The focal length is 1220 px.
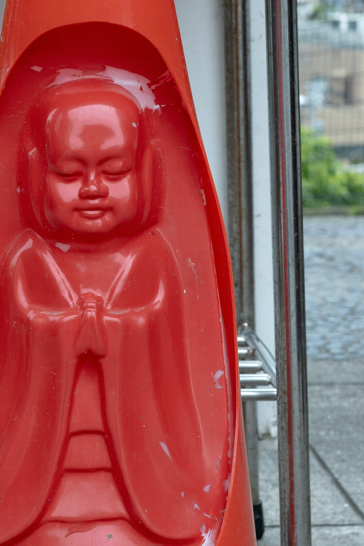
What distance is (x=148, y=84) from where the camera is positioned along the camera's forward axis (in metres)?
1.94

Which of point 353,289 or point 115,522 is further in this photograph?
point 353,289

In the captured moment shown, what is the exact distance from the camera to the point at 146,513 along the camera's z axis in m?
1.89

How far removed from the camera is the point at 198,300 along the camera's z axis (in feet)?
6.48

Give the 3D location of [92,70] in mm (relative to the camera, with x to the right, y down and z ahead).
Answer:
(-142, -320, 1928)

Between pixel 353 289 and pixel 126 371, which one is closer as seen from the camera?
pixel 126 371

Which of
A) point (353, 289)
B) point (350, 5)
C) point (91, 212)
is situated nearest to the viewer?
point (91, 212)

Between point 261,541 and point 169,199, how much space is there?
64.7 inches

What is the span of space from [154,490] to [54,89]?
2.11 feet

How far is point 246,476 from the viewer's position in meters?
1.99

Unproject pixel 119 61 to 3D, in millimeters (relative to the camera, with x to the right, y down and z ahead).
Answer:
(-99, -334, 1934)

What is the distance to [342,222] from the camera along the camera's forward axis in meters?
9.43

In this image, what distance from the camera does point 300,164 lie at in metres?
2.52

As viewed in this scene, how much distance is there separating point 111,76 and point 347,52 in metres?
9.62

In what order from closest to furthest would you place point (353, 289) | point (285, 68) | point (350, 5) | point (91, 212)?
point (91, 212) → point (285, 68) → point (353, 289) → point (350, 5)

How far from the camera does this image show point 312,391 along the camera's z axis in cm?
483

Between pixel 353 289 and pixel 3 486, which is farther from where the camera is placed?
pixel 353 289

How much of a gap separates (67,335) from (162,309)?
6.2 inches

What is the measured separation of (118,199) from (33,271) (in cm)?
18

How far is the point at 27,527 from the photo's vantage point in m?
1.88

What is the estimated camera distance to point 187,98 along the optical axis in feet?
6.41

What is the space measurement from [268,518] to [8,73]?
1.99 metres

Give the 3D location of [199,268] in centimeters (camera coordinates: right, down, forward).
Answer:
(3, -1, 198)
